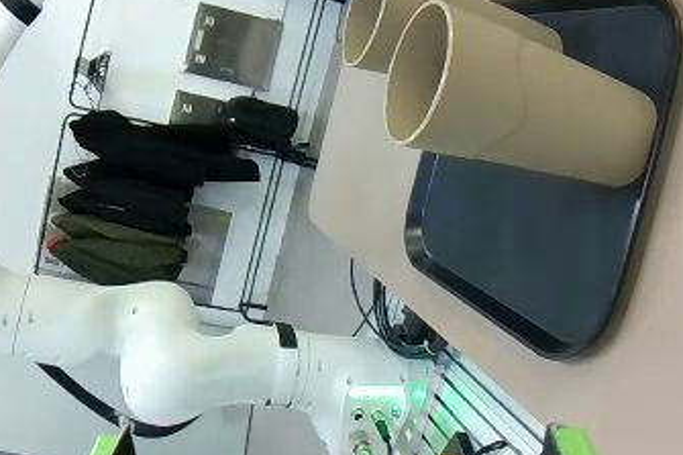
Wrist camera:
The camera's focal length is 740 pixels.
**Exceeds 30 mm in width: the cup at pixel (x=478, y=92)? Answer yes or no.**
yes

**What is the true 3D distance from the tray at pixel (x=533, y=247) to the cup at pixel (x=478, y=92)?**
about 204 mm

